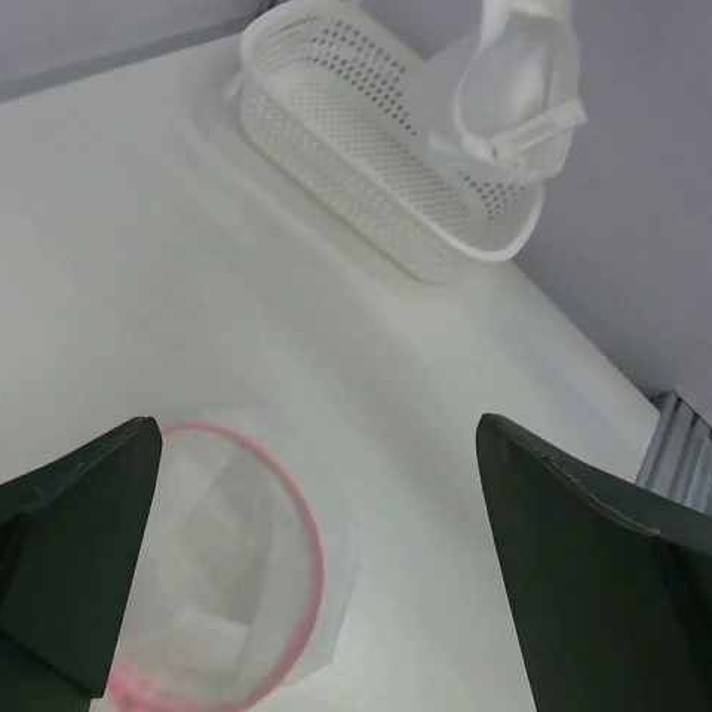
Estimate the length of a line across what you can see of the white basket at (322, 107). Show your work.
True span ≈ 35.2 cm
Opposite edges: (249, 26), (514, 255)
Span in pixels = sqrt((514 - 249)^2 + (255 - 26)^2) = 350 px
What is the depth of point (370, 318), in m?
0.581
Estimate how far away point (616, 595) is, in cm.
7.9
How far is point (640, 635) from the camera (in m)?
0.073
